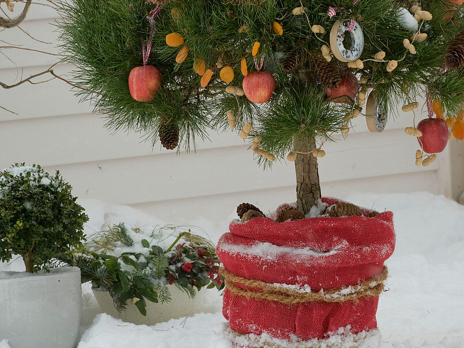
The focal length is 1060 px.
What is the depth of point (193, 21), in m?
2.168
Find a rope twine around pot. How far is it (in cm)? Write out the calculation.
Location: (302, 295)
Opposite edges: (225, 286), (380, 291)
Span in pixels = √((380 - 225)² + (291 - 286)²) = 155 px
Actual span ≈ 34.3 cm
Distance = focal length × actual span / span in pixels = 1060 × 34.3 / 155 = 234.6 cm
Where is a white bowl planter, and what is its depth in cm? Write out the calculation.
Location: (158, 309)
Opposite edges: (101, 309), (215, 305)
Span in pixels = √((215 - 101)² + (309 - 305)²) = 114 px
Actual span ≈ 31.9 cm
Distance = focal length × actual span / span in pixels = 1060 × 31.9 / 114 = 296.6 cm
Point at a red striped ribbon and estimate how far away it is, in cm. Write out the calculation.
Location: (151, 33)
Opposite edges: (144, 65), (158, 4)
Span in pixels = √((158 - 144)² + (65 - 4)²) = 63 px
Actual span ≈ 13.6 cm
Distance = focal length × actual span / span in pixels = 1060 × 13.6 / 63 = 228.8 cm
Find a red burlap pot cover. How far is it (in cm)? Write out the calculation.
Location: (307, 271)
Opposite edges: (224, 292), (391, 253)
Span in pixels = √((391 - 224)² + (292 - 253)²) = 171 px
Actual span ≈ 38.0 cm
Distance = focal length × actual span / span in pixels = 1060 × 38.0 / 171 = 235.6 cm
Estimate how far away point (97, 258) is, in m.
2.963
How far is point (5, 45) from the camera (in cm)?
383.6
